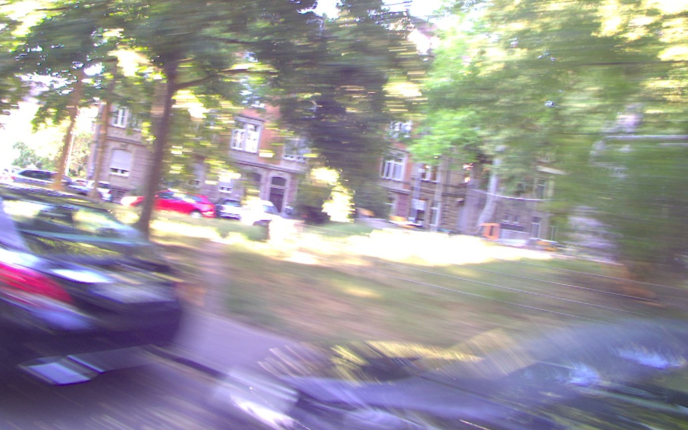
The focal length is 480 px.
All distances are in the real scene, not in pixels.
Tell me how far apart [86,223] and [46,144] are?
8361 cm

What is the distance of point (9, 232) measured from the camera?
10.4 feet

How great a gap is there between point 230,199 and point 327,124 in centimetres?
2788

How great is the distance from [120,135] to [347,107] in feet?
106

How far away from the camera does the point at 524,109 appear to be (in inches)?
246

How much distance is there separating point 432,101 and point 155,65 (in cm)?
337

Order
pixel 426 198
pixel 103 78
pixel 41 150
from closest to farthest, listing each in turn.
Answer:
pixel 103 78 → pixel 426 198 → pixel 41 150

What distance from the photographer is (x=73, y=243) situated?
3.39m

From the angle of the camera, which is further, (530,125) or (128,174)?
(128,174)

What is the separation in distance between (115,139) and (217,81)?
1332 inches

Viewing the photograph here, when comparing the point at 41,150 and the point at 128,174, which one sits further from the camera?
the point at 41,150

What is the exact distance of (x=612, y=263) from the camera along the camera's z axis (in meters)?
7.89

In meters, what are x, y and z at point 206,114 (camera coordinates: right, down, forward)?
(-3.75, -2.65, 12.78)

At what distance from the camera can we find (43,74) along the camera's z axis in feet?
19.7

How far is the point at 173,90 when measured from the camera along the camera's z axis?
939 centimetres

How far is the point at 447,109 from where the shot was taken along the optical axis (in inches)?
237

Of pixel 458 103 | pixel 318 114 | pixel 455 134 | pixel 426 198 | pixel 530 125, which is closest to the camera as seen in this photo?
pixel 458 103

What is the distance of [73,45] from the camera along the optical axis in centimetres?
562

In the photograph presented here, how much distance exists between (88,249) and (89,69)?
3400mm

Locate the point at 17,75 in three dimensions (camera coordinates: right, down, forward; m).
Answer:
(-4.74, -1.95, 6.57)

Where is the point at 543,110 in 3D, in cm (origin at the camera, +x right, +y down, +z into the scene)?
(258, -131, 643)

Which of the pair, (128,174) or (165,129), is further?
(128,174)

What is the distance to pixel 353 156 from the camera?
22.6ft
